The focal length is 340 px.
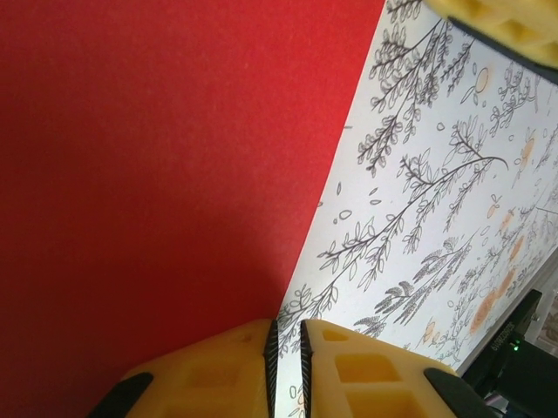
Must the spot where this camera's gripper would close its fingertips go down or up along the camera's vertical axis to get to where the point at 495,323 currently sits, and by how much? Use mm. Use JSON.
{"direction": "down", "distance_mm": 76}

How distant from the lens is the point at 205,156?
62 millimetres

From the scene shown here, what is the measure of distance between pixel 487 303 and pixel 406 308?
0.156 meters

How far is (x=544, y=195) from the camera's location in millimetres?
259

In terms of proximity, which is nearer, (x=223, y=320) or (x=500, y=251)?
(x=223, y=320)

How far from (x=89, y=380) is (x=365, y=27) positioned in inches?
3.67

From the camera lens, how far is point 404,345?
0.564 ft

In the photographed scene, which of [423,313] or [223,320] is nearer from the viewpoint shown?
[223,320]

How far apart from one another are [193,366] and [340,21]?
78mm

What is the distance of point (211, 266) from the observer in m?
0.072

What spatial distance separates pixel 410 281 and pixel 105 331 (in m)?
0.123

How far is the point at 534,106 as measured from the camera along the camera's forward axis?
17.2cm

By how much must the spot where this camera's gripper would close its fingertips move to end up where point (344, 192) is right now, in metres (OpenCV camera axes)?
(0.016, -0.039, 0.000)

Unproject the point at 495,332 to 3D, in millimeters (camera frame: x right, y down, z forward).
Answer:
(220, 126, 346)

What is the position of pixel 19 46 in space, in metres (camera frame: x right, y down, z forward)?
(-0.032, -0.020, 0.041)

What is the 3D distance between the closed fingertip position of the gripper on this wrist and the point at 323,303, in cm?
1.8

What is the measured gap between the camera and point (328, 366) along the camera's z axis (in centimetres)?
6.5

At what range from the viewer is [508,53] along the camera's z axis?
0.084 meters

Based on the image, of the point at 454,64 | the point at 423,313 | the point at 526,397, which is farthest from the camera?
the point at 526,397

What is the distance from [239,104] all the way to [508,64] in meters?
0.127

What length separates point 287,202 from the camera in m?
0.081

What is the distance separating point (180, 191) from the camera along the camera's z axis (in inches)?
2.43

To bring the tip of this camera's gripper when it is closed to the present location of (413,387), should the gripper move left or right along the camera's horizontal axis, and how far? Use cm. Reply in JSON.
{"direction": "right", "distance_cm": 2.1}

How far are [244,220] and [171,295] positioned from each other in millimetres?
21

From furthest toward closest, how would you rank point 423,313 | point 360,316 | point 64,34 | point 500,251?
1. point 500,251
2. point 423,313
3. point 360,316
4. point 64,34

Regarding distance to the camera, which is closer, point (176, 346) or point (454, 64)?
point (176, 346)

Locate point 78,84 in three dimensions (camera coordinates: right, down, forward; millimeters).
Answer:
(-28, -17, 46)
